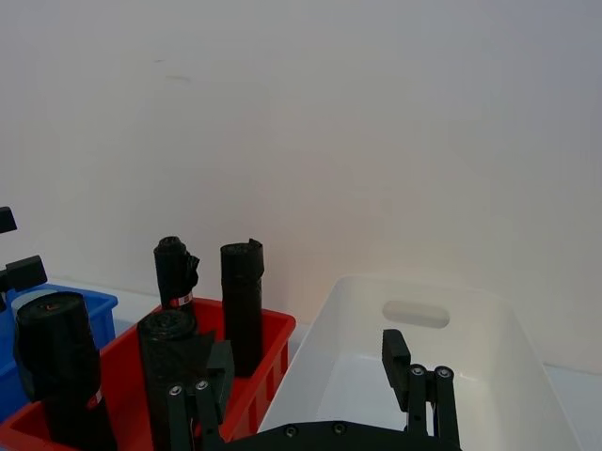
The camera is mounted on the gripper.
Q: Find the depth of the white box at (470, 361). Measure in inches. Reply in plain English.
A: Measured from the camera, the white box at (470, 361) is 17.2 inches away.
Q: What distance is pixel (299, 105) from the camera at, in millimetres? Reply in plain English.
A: The depth of pixel (299, 105) is 469 millimetres.
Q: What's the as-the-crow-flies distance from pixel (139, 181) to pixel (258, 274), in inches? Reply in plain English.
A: The segment joining pixel (139, 181) and pixel (258, 274) has a length of 11.3 inches.
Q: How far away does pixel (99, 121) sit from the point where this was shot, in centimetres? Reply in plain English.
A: Pixel (99, 121) appears at a camera distance of 56.4 centimetres.
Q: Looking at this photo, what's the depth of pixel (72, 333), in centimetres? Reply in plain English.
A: The depth of pixel (72, 333) is 28.5 centimetres.
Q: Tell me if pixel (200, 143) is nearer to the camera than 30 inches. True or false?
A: True
